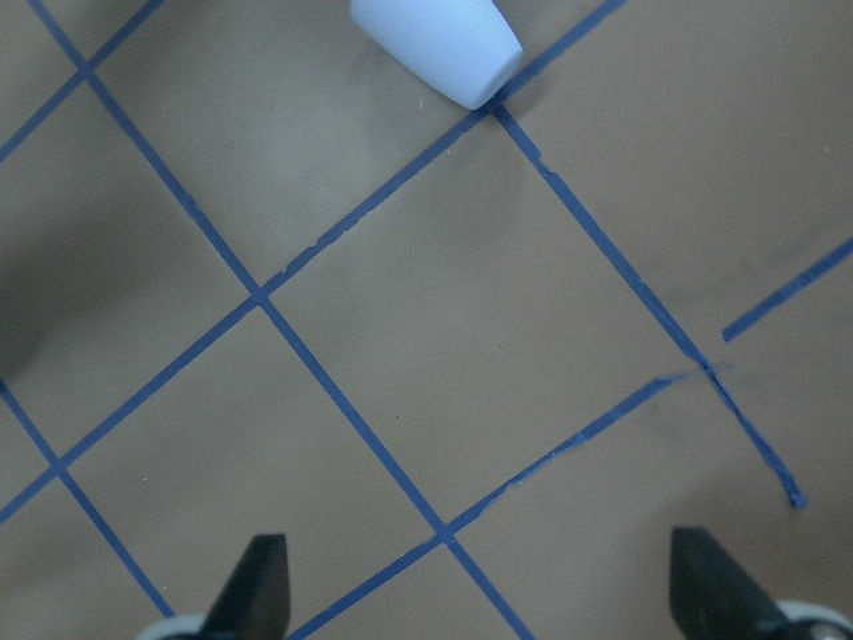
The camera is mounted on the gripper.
Operator question: how far should I jog the arm left/right and up/down to center on the cup located at <433, 40>? Left 0.011 m, up 0.215 m
remaining fingertip advance to the cup located at <433, 40>? 0.267 m
